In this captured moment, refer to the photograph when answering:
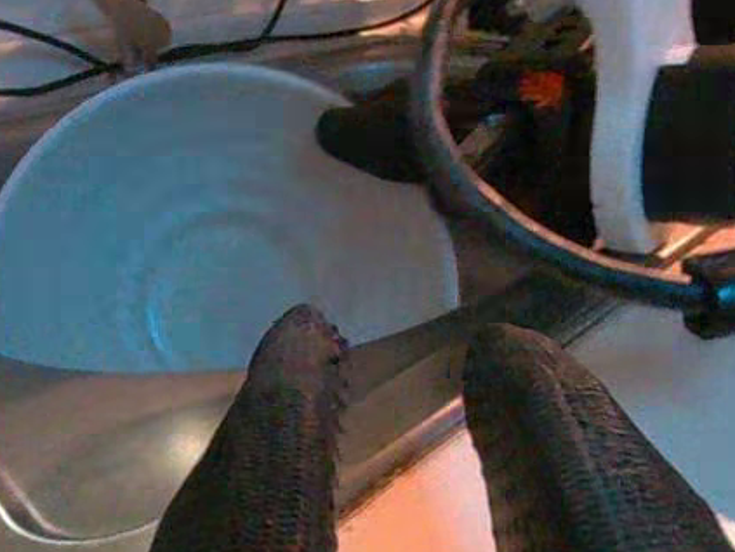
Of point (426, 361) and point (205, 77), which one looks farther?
point (205, 77)

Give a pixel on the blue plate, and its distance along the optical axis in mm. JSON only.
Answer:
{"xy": [200, 228], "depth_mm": 272}

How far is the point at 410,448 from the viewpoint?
14.9 cm

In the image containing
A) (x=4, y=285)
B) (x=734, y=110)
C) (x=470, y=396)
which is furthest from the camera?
(x=4, y=285)

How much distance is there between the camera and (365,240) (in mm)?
257

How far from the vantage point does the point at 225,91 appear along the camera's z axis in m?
0.25

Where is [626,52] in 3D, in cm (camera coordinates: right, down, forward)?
(5.4, -4.6, 14.8)

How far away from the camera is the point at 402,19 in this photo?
0.75 m

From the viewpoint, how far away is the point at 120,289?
0.869 feet

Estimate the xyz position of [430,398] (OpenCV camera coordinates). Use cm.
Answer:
(1.4, 2.8, 16.2)

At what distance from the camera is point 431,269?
236 millimetres

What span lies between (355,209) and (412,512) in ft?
0.47

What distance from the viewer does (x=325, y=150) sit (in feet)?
0.82

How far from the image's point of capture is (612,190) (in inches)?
6.52

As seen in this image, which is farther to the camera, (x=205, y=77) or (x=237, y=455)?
(x=205, y=77)

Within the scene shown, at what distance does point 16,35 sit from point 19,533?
465 mm

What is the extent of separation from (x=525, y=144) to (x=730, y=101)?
49mm
